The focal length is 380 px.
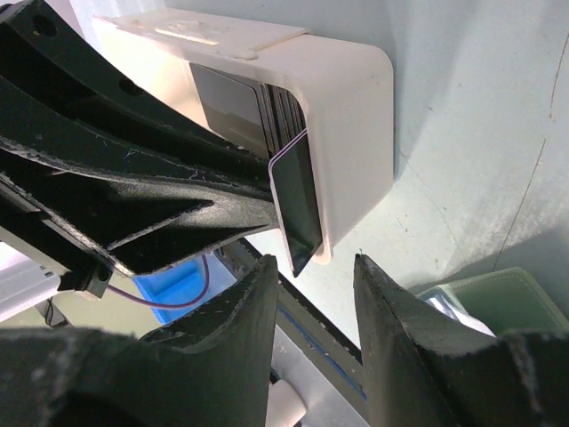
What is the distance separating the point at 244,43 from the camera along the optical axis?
0.19 m

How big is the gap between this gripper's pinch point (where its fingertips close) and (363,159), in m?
0.05

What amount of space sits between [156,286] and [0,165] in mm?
705

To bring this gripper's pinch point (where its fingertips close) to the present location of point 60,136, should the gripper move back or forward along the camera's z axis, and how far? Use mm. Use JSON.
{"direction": "back", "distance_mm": 19}

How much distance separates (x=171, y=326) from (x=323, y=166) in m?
0.09

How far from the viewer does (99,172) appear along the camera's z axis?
132 mm

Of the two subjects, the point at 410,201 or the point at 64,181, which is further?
the point at 410,201

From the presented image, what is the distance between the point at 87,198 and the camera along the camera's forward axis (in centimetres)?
15.4

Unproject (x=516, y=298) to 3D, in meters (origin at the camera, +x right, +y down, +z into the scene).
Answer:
(0.102, 0.038, 0.160)

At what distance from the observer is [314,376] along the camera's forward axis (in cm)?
54.3

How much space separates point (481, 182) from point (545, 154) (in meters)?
0.03

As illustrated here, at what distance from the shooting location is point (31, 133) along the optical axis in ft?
0.41

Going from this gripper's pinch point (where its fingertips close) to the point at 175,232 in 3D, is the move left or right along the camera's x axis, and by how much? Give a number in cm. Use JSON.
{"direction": "left", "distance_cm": 6.0}

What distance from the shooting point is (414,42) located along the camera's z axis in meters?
0.16

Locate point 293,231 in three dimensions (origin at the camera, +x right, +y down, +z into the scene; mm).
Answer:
(4, 8, 158)

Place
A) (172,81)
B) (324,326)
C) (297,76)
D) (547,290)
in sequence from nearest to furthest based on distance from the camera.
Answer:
(297,76) → (547,290) → (172,81) → (324,326)

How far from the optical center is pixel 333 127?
0.15 metres

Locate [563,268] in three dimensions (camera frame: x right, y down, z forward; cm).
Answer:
(11.8, 2.3, 15.2)

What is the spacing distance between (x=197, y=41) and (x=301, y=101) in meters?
0.10

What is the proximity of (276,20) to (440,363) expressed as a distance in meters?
0.22

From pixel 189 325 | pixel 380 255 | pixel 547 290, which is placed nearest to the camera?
pixel 189 325

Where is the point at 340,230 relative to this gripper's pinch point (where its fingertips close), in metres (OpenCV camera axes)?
(0.015, -0.010, 0.031)

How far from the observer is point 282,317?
509 mm

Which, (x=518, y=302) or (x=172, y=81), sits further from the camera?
(x=172, y=81)

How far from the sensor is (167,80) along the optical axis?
0.35 m

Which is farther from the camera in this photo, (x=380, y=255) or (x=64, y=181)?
(x=380, y=255)

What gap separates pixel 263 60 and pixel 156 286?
28.00 inches
